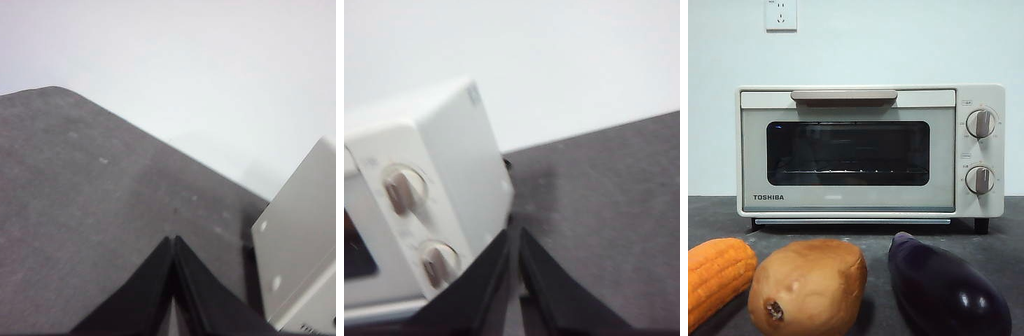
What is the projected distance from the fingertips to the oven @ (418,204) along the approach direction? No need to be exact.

14 cm

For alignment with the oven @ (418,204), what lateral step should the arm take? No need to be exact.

left: 8 cm

